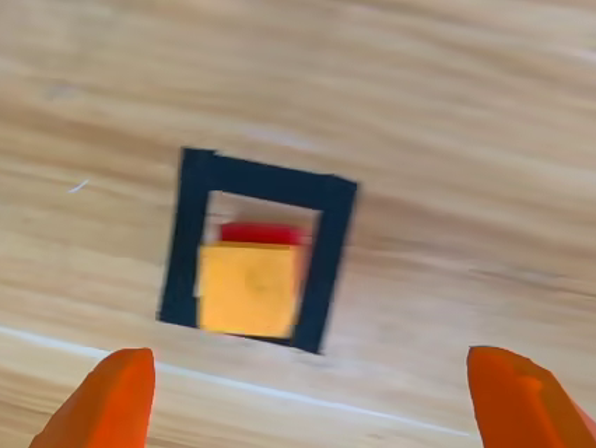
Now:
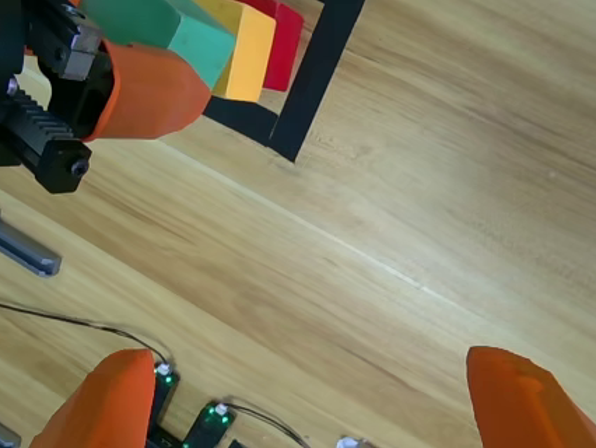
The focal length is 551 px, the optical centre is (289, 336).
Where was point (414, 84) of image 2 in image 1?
[422, 262]
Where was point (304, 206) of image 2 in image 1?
[340, 392]
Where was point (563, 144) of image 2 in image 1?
[568, 284]
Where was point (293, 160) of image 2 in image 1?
[318, 353]
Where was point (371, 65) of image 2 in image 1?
[378, 254]
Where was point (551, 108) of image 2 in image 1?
[550, 257]
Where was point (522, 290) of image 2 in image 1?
hidden
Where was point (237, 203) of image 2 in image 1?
[269, 406]
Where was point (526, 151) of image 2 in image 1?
[538, 296]
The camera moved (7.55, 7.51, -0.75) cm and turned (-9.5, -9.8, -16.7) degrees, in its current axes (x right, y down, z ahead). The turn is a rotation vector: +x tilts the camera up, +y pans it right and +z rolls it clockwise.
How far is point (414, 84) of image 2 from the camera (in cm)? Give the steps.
Match in image 1: (422, 262)
Lens distortion: small
Corrected for the turn = (422, 262) rotated by (9.5, 9.8, 16.7) degrees = (564, 220)
Disparity in x = 564 - 414 = 150 px
Pixels from centre = 564 - 289 = 275 px
Depth = (focal length · move right - pixels from centre · move ahead) / disparity = (551 · 7.55 - 275 · (-0.75)) / 150 = (4160.05 - (-206.25)) / 150 = 4366.3 / 150 = 29.1 cm
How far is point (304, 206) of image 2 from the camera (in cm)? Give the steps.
Match in image 1: (340, 392)
Lens distortion: small
Corrected for the turn = (340, 392) rotated by (9.5, 9.8, 16.7) degrees = (430, 328)
Disparity in x = 430 - 304 = 126 px
Pixels from centre = 430 - 289 = 141 px
Depth = (focal length · move right - pixels from centre · move ahead) / disparity = (551 · 7.55 - 141 · (-0.75)) / 126 = (4160.05 - (-105.75)) / 126 = 4265.8 / 126 = 33.9 cm
